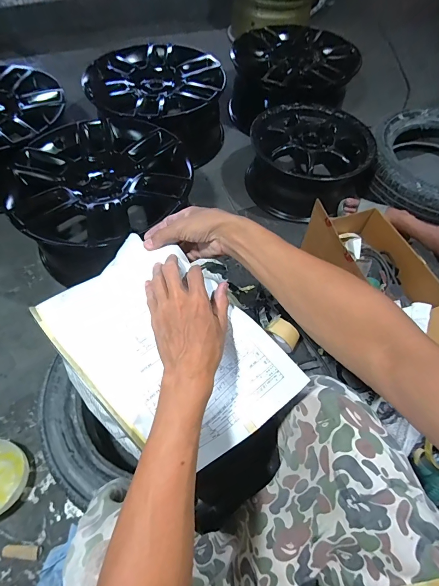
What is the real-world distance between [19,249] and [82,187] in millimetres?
312

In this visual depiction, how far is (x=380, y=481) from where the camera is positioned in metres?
0.398

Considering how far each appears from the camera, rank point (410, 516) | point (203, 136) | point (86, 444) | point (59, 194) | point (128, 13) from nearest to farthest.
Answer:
point (410, 516) < point (86, 444) < point (59, 194) < point (203, 136) < point (128, 13)

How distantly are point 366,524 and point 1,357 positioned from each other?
2.968 feet

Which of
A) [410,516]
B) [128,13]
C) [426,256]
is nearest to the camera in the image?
[410,516]

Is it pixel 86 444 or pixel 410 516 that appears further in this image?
pixel 86 444

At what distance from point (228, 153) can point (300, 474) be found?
1.214 metres

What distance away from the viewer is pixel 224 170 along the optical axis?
1294 mm

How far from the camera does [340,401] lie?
0.444m

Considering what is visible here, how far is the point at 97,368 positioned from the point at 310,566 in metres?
0.372

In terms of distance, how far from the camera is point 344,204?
43.90 inches

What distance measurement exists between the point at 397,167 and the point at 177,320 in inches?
40.74

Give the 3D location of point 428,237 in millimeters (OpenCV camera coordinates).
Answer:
(580, -153, 919)

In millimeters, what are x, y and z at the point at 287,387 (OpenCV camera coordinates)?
(88, 121, 421)

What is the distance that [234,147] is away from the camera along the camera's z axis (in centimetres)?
137.0

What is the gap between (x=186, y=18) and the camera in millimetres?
1941

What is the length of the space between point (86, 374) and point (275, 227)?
0.905 meters

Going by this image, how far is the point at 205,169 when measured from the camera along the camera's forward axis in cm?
130.5

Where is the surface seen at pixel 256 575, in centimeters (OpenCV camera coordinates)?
(5.0, 38.3, 43.8)

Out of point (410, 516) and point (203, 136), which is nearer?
point (410, 516)

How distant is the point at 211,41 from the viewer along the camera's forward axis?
6.538ft

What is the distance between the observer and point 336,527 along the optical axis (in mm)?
406
